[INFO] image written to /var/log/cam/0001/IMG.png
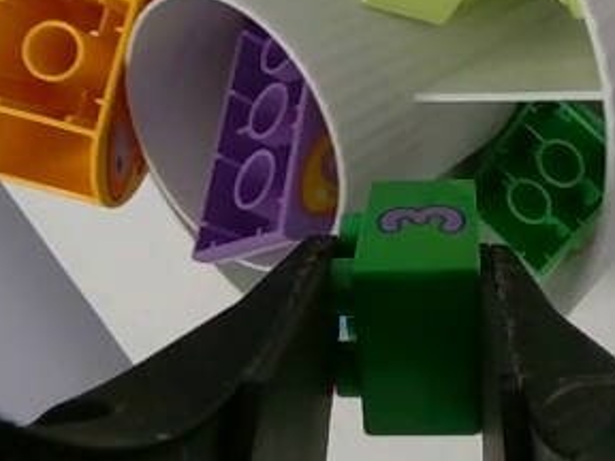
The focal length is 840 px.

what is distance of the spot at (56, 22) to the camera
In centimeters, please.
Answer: 18.7 centimeters
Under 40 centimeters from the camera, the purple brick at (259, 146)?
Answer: yes
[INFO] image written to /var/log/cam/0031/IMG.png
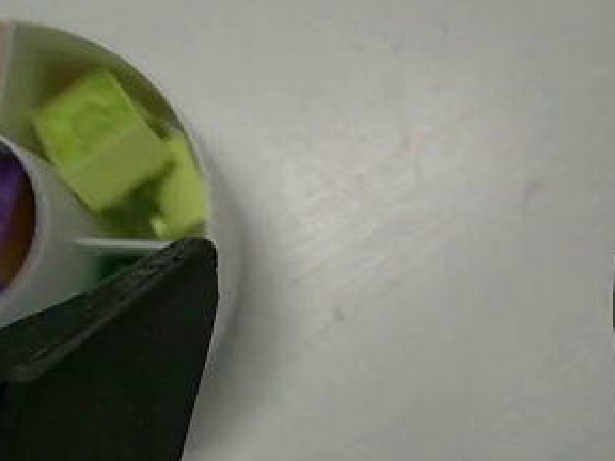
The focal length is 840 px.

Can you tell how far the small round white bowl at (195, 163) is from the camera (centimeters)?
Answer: 29.6 centimeters
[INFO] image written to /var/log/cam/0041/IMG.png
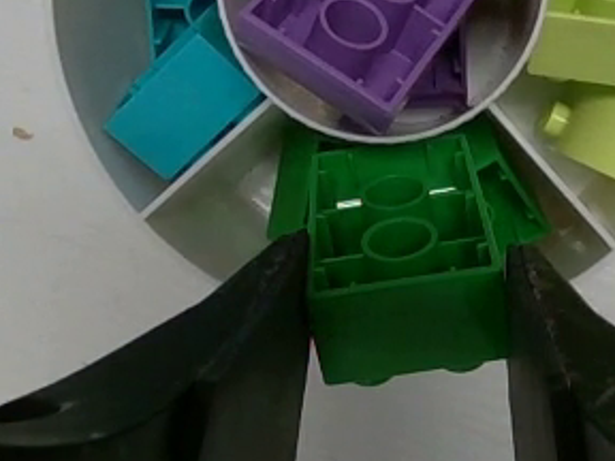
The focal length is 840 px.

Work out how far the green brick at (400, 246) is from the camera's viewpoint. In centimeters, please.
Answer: 14.9 centimeters
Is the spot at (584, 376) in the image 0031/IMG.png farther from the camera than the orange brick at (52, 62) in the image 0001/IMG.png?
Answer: yes
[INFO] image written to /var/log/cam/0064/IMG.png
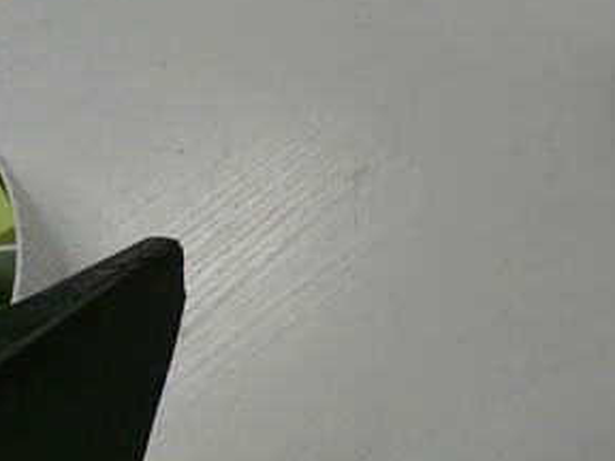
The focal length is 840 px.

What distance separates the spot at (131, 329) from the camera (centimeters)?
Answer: 13.4 centimeters
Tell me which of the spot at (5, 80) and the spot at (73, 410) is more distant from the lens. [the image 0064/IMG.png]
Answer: the spot at (5, 80)
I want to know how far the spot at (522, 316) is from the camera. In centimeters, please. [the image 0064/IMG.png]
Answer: 36.4 centimeters
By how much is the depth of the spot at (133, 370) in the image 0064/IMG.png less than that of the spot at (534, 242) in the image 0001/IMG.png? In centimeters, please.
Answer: 7.9 centimeters
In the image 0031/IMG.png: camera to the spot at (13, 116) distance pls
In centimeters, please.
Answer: 29.6 centimeters
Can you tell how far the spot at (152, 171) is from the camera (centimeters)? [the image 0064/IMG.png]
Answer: 37.0 centimeters
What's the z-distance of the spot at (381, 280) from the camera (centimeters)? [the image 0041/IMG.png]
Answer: 14.2 centimeters
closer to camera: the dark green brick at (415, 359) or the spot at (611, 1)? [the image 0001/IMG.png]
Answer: the dark green brick at (415, 359)
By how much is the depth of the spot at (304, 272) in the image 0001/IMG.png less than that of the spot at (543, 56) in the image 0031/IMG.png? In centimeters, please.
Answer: 25.0 centimeters
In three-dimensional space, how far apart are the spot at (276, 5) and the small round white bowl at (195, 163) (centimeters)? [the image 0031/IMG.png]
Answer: 12.1 centimeters
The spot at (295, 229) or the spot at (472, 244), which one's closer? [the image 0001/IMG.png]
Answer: the spot at (472, 244)
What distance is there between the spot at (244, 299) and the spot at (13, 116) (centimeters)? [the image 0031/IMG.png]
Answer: 11.9 centimeters
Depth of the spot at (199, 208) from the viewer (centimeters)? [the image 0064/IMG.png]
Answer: 36.8 centimeters
